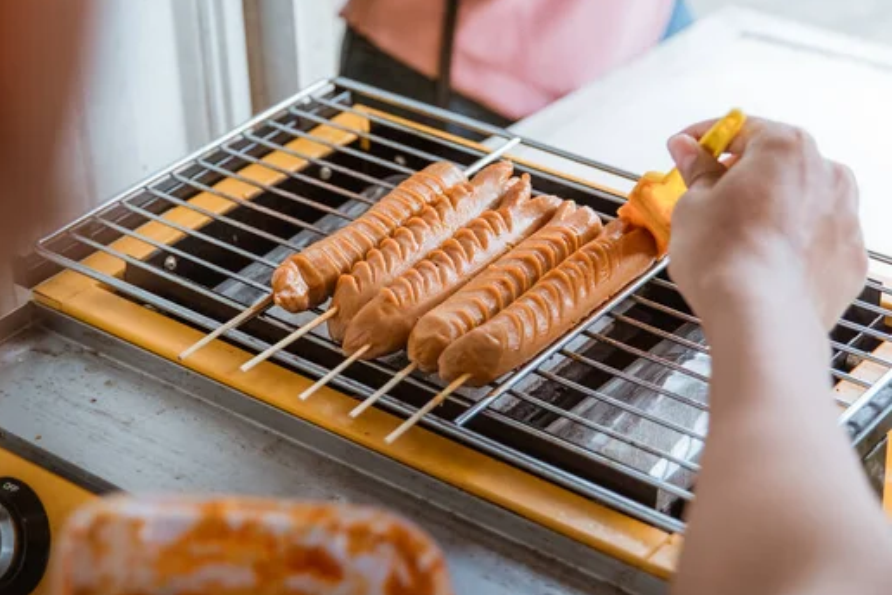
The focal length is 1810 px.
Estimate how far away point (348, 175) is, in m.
1.061
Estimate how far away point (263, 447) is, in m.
0.855
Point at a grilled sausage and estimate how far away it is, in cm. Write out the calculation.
Pixel: (552, 305)
Opposite edges: (445, 379), (649, 234)
Size in pixels = sqrt((649 - 445)^2 + (379 - 234)^2) = 250 px
Physical size ≈ 12.0 cm
Depth = focal length * physical size / size in pixels = 1810 * 12.0 / 250 = 86.9 cm
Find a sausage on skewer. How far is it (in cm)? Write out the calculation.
Pixel: (446, 272)
Opposite edges: (346, 351), (554, 196)
Size in pixels = sqrt((554 - 346)^2 + (351 - 196)^2) = 259 px
Physical size ≈ 13.0 cm
Depth = focal length * physical size / size in pixels = 1810 * 13.0 / 259 = 90.8 cm
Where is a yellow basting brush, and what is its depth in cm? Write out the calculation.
Pixel: (671, 185)
Opposite edges: (637, 225), (740, 111)
Size in pixels = sqrt((740 - 637)^2 + (225 - 111)^2) = 154 px
Physical size ≈ 7.8 cm
Depth = focal length * physical size / size in pixels = 1810 * 7.8 / 154 = 91.7 cm
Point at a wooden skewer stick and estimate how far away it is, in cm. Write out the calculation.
Pixel: (287, 339)
Opposite edges: (241, 371), (336, 308)
Size in pixels = sqrt((336 - 241)^2 + (371 - 308)^2) = 114 px
Physical size ≈ 5.4 cm
Depth = focal length * physical size / size in pixels = 1810 * 5.4 / 114 = 85.7 cm
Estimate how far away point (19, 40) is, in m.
0.436
